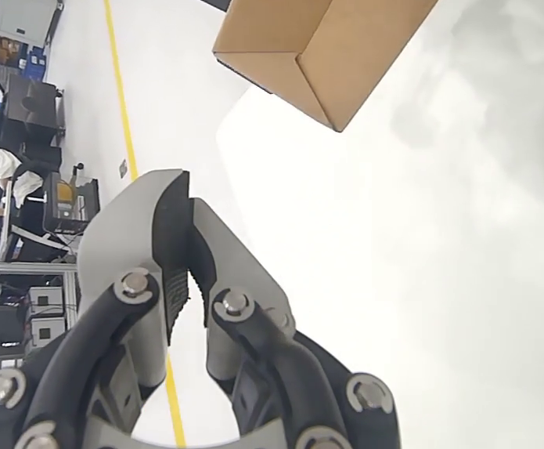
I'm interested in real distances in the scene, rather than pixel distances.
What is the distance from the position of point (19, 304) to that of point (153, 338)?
3.65m

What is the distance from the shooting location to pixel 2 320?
278.5 cm

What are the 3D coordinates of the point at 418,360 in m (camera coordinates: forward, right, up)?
(0.500, 0.173, -0.163)

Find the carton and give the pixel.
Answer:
(333, 1)

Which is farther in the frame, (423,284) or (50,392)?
(423,284)

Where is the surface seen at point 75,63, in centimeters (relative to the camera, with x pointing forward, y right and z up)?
(387.8, -223.6, 187.3)

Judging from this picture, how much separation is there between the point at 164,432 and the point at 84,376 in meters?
2.30

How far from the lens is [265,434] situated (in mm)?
69

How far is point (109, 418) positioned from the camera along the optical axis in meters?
0.07

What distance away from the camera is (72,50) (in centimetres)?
402.4

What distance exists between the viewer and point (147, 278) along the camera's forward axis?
8.6 cm

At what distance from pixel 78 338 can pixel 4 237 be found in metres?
3.22

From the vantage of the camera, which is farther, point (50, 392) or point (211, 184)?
point (211, 184)

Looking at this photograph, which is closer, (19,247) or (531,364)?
(531,364)

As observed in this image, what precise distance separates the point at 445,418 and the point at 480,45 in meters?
0.43

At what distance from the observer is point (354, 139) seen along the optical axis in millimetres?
579

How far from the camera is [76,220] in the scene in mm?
2788

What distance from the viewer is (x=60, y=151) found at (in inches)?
157.40
